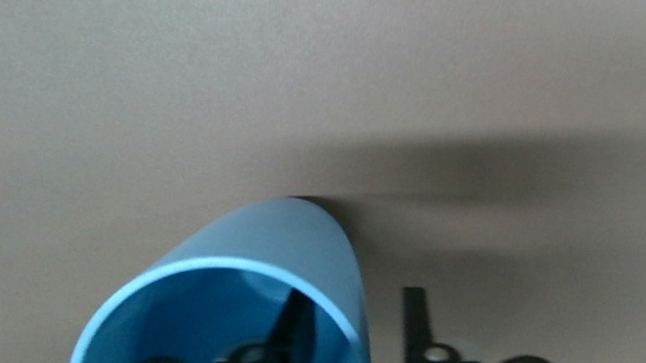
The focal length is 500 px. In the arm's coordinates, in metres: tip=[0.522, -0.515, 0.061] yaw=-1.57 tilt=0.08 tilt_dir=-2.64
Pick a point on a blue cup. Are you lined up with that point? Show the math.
Blue cup: pixel (213, 296)
Where the gripper would land: (356, 316)
Offset right in the picture ~ -0.059 m
Offset up in the picture ~ -0.010 m (measured in the arm's xy plane; from this camera angle, the point appears above the landing spot)
Picture right, in the arm's axes = (cos(yaw), sin(yaw)) = (cos(-1.57), sin(-1.57)) = (0.001, -1.000)
Picture up, in the arm's axes = (-sin(yaw), cos(yaw)) = (1.000, 0.001)
Move = offset right * picture right + offset up * picture up = -0.059 * (0.001, -1.000) + (-0.010) * (1.000, 0.001) = (-0.010, 0.059) m
Goal = tip + move = (0.522, -0.515) + (-0.010, 0.059) = (0.512, -0.456) m
Length of the move = sqrt((-0.010)**2 + 0.059**2) = 0.060 m
Lined up (within 0.02 m)? 0.060 >= 0.02, so no
